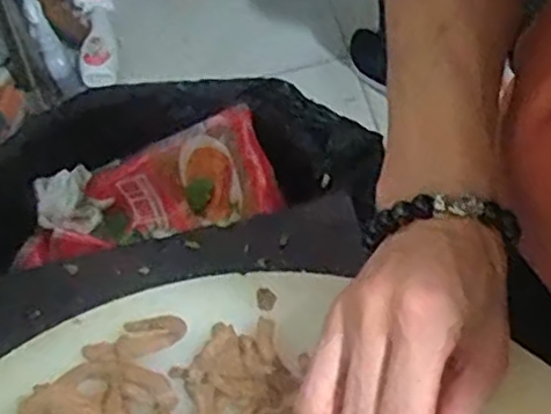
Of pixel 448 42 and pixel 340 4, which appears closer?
pixel 448 42

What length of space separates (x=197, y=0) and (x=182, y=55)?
0.160 meters

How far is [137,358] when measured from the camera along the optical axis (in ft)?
1.273

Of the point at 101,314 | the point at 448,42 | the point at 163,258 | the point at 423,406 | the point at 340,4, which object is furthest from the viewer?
the point at 340,4

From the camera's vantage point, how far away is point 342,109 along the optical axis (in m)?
1.662

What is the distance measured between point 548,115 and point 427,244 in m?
0.096

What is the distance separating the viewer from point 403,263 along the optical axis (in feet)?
1.106

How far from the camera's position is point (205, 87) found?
932 mm

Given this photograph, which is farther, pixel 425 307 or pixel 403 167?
pixel 403 167

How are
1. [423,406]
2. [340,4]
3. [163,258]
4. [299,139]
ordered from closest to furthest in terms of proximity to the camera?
1. [423,406]
2. [163,258]
3. [299,139]
4. [340,4]

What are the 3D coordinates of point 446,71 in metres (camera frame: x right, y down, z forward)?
(0.083, -0.066, 0.371)

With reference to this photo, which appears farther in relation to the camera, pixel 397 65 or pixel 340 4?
pixel 340 4

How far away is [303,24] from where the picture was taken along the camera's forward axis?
1.793 m

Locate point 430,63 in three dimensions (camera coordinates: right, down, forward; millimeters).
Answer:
(75, -70, 372)

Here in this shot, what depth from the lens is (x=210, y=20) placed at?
1.836m

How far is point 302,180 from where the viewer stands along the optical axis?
830 millimetres

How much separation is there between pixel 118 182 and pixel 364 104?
81.3cm

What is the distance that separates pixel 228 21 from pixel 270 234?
1149 mm

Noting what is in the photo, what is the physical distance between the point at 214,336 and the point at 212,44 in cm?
149.0

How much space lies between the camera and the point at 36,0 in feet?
5.281

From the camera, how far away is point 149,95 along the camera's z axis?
934 mm

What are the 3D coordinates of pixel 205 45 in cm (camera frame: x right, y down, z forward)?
(-16.2, -37.5, 181.0)

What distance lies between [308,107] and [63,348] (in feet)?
1.824
